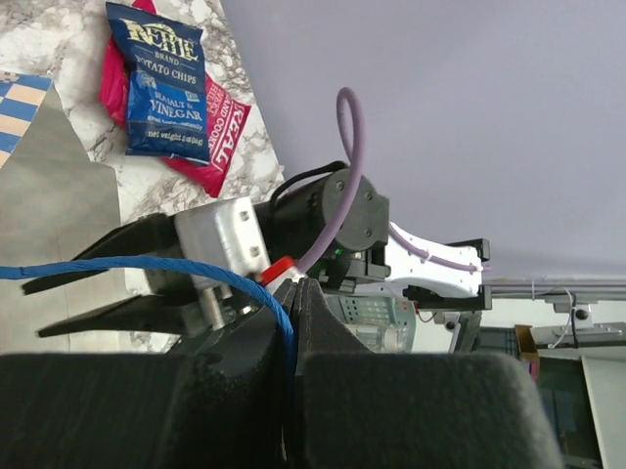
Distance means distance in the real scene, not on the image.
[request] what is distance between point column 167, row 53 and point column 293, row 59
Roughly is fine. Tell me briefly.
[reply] Best guess: 31 centimeters.
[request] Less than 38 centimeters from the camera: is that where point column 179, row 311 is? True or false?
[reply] True
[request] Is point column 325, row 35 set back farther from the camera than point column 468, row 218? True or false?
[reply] False
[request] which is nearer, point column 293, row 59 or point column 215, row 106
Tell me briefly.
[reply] Going with point column 215, row 106.
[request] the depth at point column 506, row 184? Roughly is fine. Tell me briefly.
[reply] Roughly 78 centimeters.
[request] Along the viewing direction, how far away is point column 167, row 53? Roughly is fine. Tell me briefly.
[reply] 54 centimeters or so.
